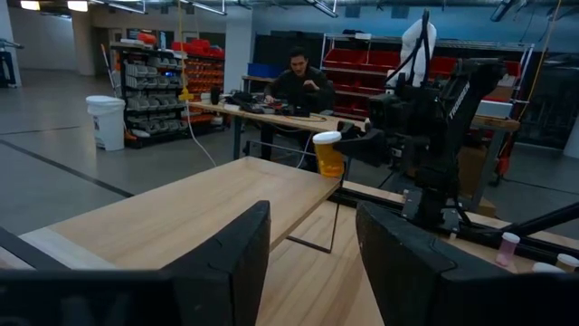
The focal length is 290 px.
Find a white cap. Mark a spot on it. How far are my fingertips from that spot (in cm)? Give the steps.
Where the fingertips would meet: at (318, 217), depth ≈ 11.0 cm
White cap: at (327, 137), depth ≈ 47.5 cm
Ahead = object depth - fingertip depth = 47.5 - 11.0 = 36.5 cm
Right of the fingertips ≈ 4.8 cm
Down from the fingertips ≈ -6.6 cm
Distance = sqrt(ahead^2 + right^2 + down^2) = sqrt(36.5^2 + 4.8^2 + (-6.6)^2) = 37.4 cm
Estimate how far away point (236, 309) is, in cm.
6.1
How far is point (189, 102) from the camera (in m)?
2.679
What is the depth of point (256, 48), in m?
5.271
